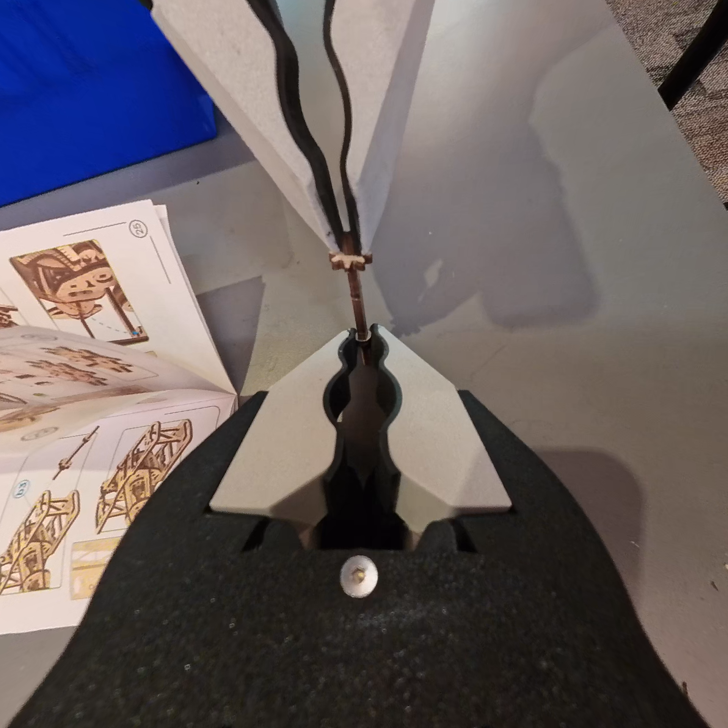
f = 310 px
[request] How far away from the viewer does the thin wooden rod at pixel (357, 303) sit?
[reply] around 11.6 centimetres
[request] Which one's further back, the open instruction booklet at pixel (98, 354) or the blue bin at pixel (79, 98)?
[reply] the blue bin
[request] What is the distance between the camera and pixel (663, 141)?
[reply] around 15.9 centimetres
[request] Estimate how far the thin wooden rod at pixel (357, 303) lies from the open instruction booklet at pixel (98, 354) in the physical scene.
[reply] around 8.3 centimetres
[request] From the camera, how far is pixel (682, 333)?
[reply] around 13.5 centimetres
